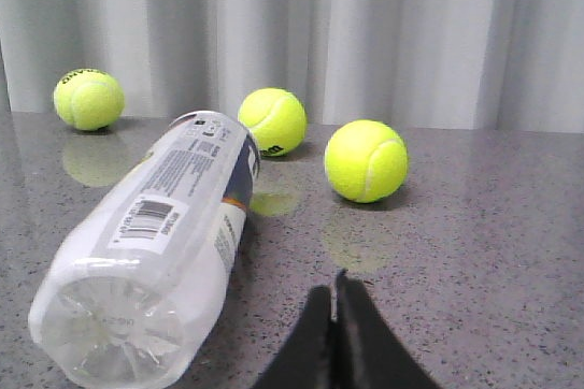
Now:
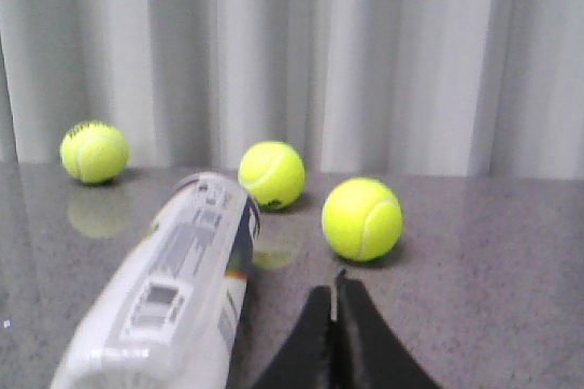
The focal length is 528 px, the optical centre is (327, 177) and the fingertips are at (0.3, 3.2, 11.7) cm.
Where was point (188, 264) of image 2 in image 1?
[183, 185]
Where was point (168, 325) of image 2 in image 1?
[161, 236]
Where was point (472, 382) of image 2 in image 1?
[481, 311]
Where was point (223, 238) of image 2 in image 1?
[221, 166]
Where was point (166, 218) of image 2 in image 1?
[160, 147]
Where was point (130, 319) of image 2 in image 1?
[120, 230]
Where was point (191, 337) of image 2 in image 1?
[186, 250]
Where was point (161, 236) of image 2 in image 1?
[156, 160]
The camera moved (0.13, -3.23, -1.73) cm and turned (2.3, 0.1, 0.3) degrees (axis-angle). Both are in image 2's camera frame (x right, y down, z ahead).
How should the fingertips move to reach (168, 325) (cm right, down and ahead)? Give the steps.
In image 1: (161, 236)
Lens distortion: small
With the camera's turn undone = (161, 236) rotated by (-2.3, -0.1, -0.3) degrees = (159, 258)
Shift in y = 258 - 325 = -67 px
Pixels from centre = 258 - 177 = 81 px
Depth = (focal length * move down - pixels from centre * move ahead) / shift = (528 * (-3.23) - 81 * (-1.73)) / (-67) = (-1705.44 - (-140.13)) / (-67) = -1565.31 / (-67) = 23.4 cm
Right of the camera = (x - centre x) * depth / focal length = (168 - 327) * 23.4 / 528 = -7.0 cm
Down from the camera = (y - centre y) * depth / focal length = (325 - 177) * 23.4 / 528 = 6.6 cm
From the fingertips = (right, down, depth) - fingertips = (-7.0, 6.6, 23.4) - (0.3, 3.2, 11.7) = (-7.3, 3.4, 11.7) cm
Is that point where the fingertips would close? no
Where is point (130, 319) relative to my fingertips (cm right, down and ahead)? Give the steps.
In image 1: (120, 230)
Lens distortion: small
With the camera's turn undone = (120, 230) rotated by (-2.3, -0.1, -0.3) degrees = (118, 253)
Shift in y = 253 - 319 = -66 px
Pixels from centre = 253 - 177 = 76 px
Depth = (focal length * move down - pixels from centre * move ahead) / shift = (528 * (-3.23) - 76 * (-1.73)) / (-66) = (-1705.44 - (-131.48)) / (-66) = -1573.96 / (-66) = 23.8 cm
Right of the camera = (x - centre x) * depth / focal length = (130 - 327) * 23.8 / 528 = -8.9 cm
Down from the camera = (y - centre y) * depth / focal length = (319 - 177) * 23.8 / 528 = 6.4 cm
From the fingertips = (right, down, depth) - fingertips = (-8.9, 6.4, 23.8) - (0.3, 3.2, 11.7) = (-9.2, 3.2, 12.1) cm
Is that point where the fingertips would close? no
